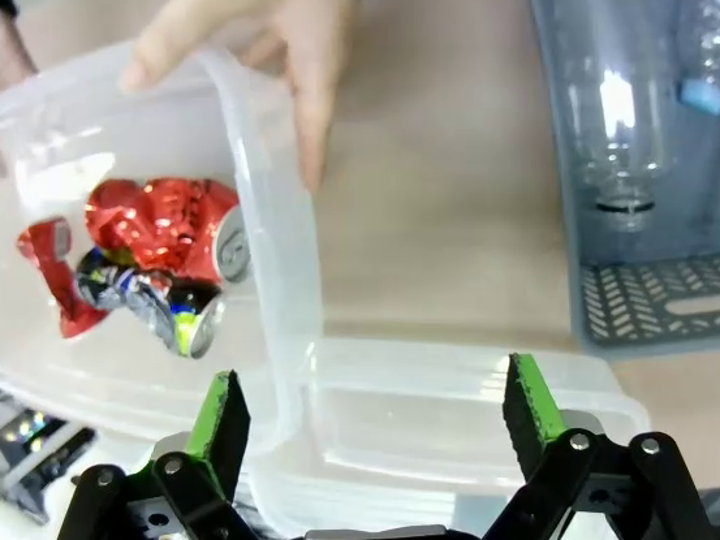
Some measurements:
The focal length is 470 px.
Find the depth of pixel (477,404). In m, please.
roughly 0.412 meters
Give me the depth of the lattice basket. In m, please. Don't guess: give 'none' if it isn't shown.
roughly 0.269 meters
